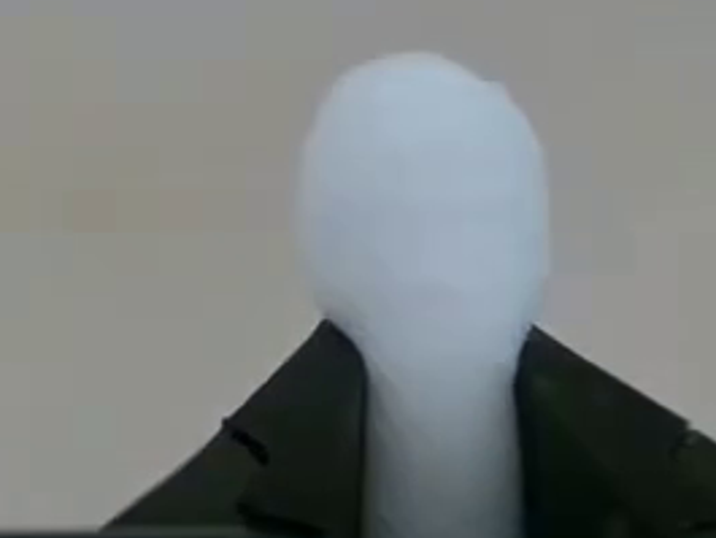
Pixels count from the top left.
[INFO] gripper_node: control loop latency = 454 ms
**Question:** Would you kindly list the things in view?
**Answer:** In view are a rounded white object, two dark gripper jaws and a plain greyish-beige background.

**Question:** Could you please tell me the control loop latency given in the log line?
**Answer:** The logged control loop latency is 454 ms.

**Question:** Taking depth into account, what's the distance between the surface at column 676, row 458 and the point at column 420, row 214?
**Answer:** 39 millimeters

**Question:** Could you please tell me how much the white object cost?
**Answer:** Sorry, the photo can't show that.

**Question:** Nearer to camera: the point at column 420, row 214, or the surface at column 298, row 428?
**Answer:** the surface at column 298, row 428

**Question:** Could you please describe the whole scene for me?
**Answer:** A smooth white object with a rounded top and a narrower lower part stands in the middle of the view, between two dark gripper jaws. The background is a plain, blurry greyish-beige surface.

